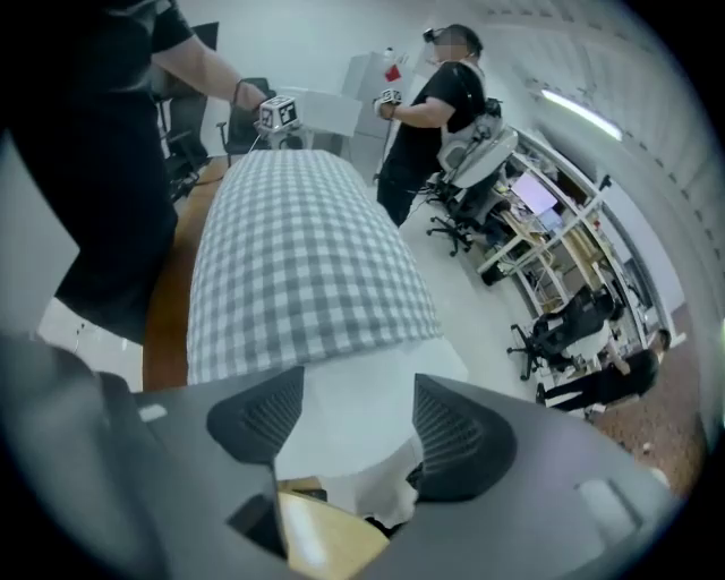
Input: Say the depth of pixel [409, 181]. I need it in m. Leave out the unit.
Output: 0.90
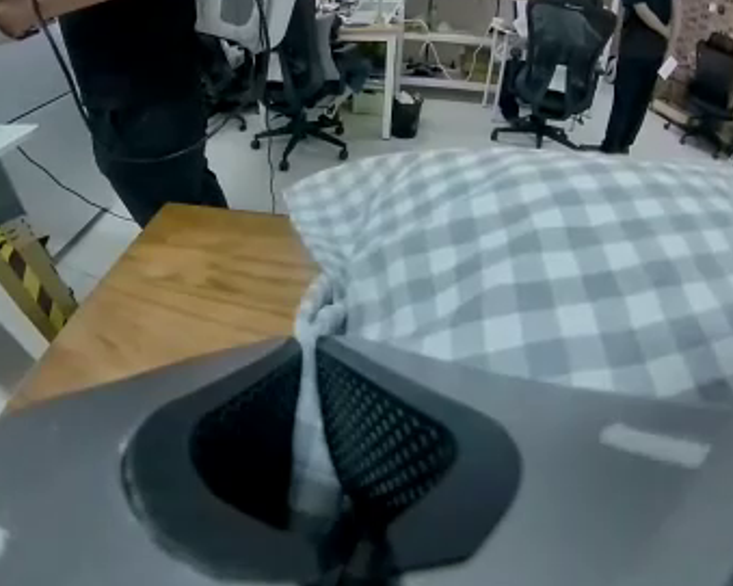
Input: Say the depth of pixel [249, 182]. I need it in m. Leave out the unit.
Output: 1.72
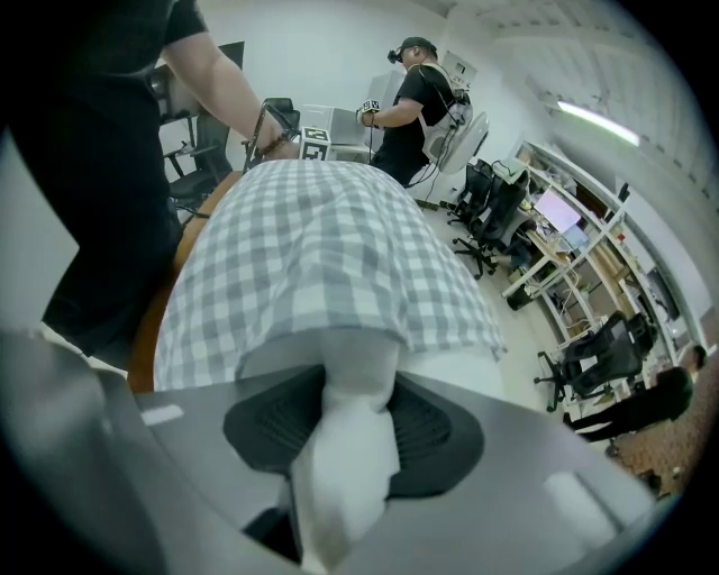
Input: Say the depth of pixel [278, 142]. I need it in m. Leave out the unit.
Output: 0.29
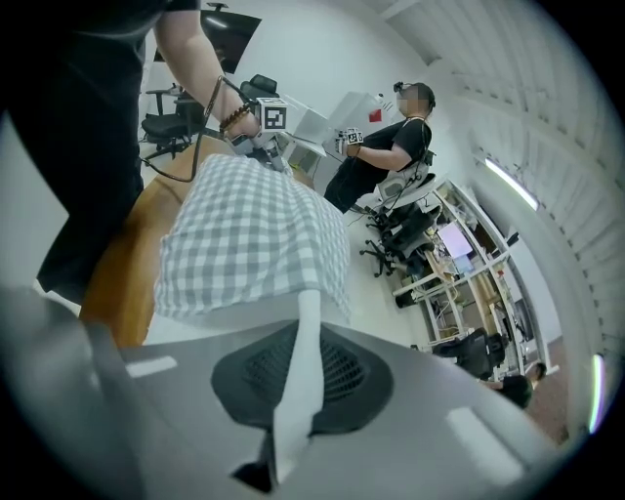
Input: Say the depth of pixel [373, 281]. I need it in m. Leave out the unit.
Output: 1.95
